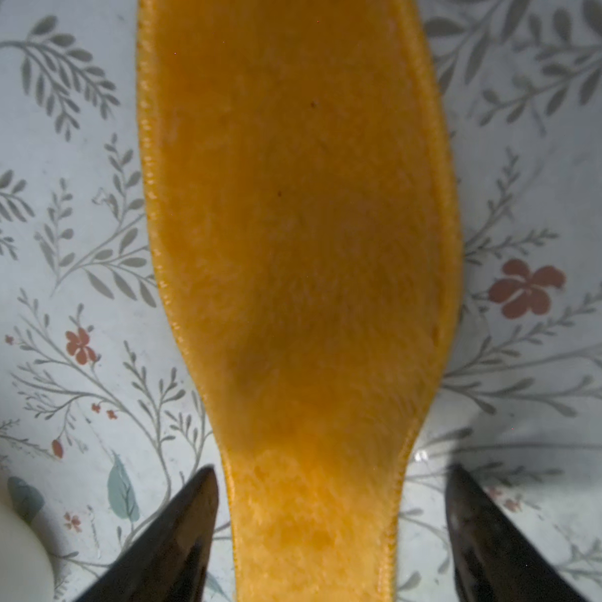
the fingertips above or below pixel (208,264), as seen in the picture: below
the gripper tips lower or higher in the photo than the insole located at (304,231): lower
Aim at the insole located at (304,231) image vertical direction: up
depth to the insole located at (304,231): 8 cm
